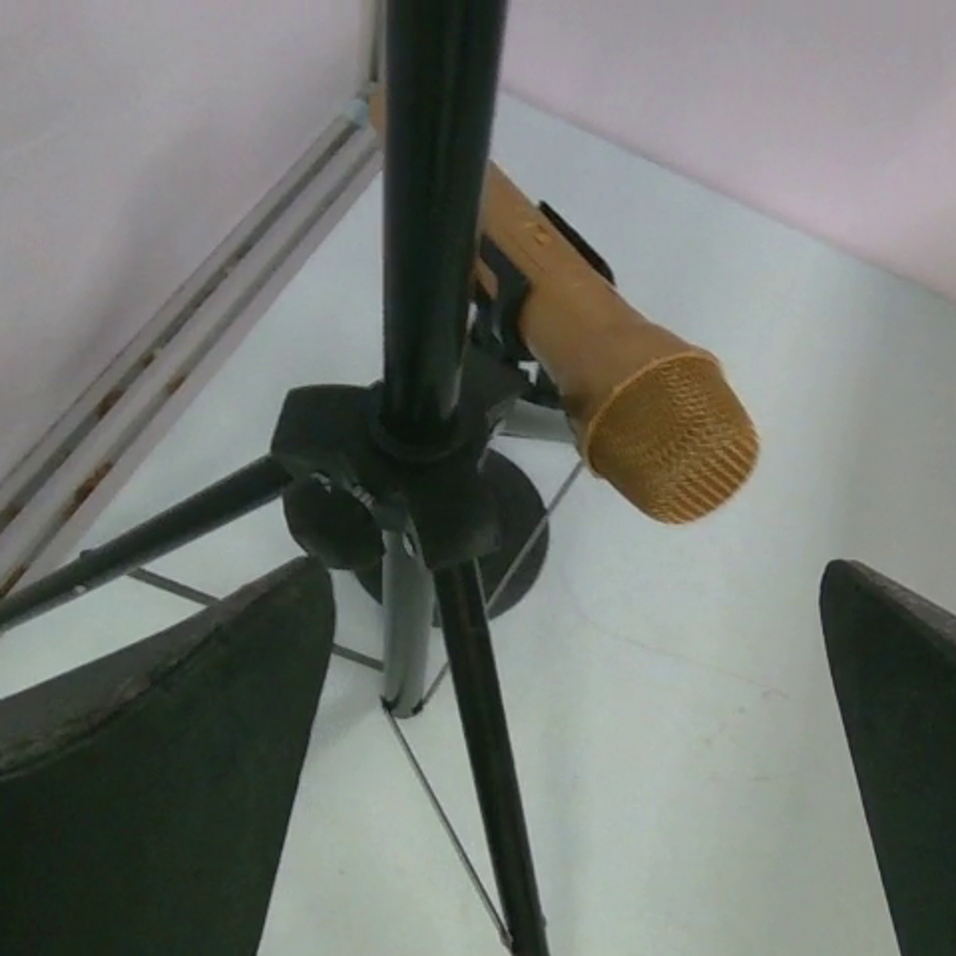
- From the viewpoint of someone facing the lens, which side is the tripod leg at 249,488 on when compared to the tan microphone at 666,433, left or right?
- right
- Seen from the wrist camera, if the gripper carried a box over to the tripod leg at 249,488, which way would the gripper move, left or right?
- left
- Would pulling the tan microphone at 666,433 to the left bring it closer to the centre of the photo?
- yes
